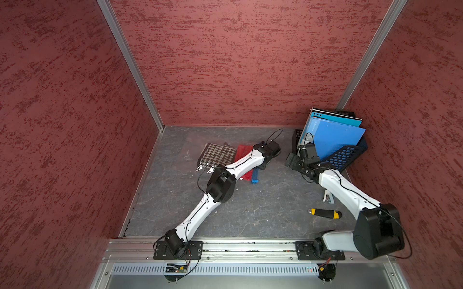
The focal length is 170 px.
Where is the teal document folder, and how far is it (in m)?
(315, 113), 0.876 m
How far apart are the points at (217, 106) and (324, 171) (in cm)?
75.4
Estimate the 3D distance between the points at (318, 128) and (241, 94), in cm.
47.3
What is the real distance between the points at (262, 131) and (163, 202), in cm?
75.2
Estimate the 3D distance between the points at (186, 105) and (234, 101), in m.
0.313
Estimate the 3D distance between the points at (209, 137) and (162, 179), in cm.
38.6
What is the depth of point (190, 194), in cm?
91.8
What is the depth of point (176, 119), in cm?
122.3
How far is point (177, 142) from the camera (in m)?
1.142
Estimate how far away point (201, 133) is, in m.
1.194
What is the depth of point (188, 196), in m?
0.913
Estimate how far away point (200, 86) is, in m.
1.020
